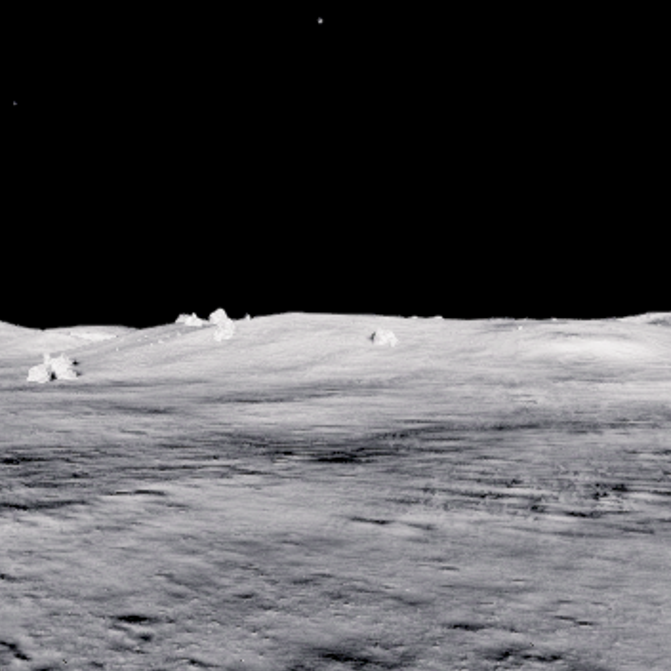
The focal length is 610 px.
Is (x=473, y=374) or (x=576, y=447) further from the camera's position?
(x=473, y=374)

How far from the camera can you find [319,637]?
9.67m

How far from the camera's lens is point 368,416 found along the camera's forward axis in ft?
135

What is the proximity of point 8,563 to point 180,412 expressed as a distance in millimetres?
30383

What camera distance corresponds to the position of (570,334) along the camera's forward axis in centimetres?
8141

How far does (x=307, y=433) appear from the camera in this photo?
33866 millimetres

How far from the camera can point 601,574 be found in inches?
524

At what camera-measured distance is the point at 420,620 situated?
10.6 m

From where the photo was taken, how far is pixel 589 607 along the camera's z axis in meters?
11.6

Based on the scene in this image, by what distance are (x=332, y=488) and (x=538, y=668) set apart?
11.8 m

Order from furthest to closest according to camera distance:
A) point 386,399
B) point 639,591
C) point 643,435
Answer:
point 386,399 → point 643,435 → point 639,591

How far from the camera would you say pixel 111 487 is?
20023 mm

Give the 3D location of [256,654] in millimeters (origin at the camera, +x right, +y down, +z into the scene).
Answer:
(-1225, 5047, 8952)

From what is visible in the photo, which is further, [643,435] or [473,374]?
[473,374]

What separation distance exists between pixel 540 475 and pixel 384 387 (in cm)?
3439

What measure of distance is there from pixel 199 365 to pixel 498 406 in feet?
139

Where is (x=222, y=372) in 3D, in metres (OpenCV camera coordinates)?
(-13.84, 4.81, 72.21)

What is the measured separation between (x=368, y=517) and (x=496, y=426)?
876 inches

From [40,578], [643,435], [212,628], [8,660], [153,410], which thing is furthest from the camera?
[153,410]

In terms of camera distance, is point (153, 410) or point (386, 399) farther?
point (386, 399)

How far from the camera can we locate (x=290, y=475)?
74.1 ft

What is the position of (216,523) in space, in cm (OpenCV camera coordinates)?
(-329, 524, 1603)

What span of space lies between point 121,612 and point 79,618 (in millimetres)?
753
